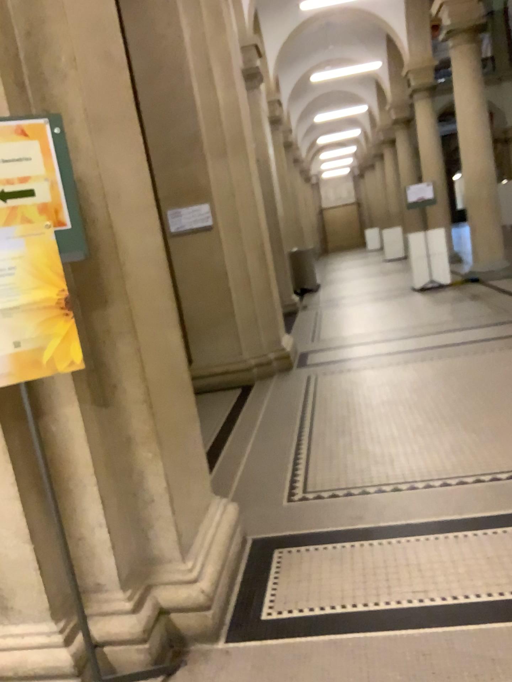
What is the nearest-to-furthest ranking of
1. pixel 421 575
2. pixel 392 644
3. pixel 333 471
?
pixel 392 644 → pixel 421 575 → pixel 333 471

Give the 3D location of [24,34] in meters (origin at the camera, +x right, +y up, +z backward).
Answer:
(-0.74, 0.96, -1.82)

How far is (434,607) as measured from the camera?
202 centimetres

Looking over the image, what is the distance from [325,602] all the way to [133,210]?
1629 millimetres

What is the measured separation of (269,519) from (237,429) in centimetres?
151

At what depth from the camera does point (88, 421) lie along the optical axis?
75.5 inches

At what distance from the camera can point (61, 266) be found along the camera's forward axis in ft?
5.37

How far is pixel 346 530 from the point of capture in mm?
2639

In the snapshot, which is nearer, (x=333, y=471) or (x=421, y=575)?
(x=421, y=575)

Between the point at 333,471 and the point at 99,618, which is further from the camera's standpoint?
the point at 333,471

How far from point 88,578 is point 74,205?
127cm

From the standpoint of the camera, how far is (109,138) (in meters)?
2.00

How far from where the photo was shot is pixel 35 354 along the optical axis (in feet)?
5.25

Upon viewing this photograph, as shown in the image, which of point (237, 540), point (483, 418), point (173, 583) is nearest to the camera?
point (173, 583)

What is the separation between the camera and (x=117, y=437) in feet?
6.78

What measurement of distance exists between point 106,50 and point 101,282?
86 centimetres

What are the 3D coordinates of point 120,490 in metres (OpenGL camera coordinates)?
(-0.50, -0.55, -2.08)

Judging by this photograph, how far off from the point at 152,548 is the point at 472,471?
5.72ft

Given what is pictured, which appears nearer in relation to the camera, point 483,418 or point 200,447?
point 200,447

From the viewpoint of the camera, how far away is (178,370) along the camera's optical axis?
238 centimetres

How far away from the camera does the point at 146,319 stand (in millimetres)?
2123

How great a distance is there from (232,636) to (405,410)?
2.39 m

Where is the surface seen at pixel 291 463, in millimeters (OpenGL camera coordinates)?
(207, -766, -3527)
